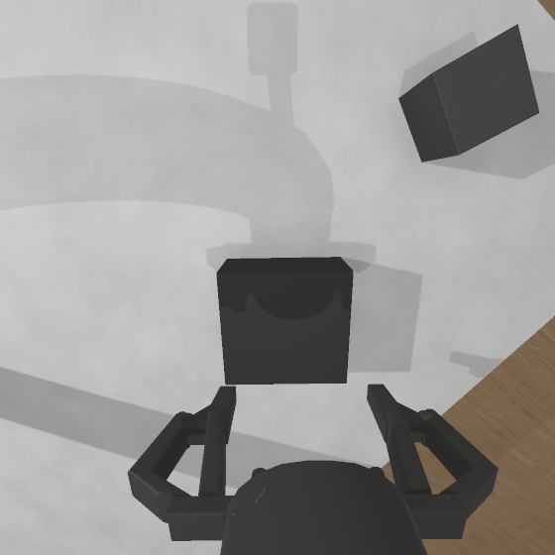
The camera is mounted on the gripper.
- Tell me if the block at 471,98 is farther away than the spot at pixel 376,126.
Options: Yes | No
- No
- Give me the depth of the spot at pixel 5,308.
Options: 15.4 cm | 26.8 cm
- 26.8 cm
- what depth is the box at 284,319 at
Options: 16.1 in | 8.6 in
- 8.6 in
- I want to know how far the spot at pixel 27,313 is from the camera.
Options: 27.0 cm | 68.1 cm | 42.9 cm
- 27.0 cm
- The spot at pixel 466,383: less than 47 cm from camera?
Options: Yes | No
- Yes
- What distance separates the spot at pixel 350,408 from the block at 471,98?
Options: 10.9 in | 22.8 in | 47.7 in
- 10.9 in
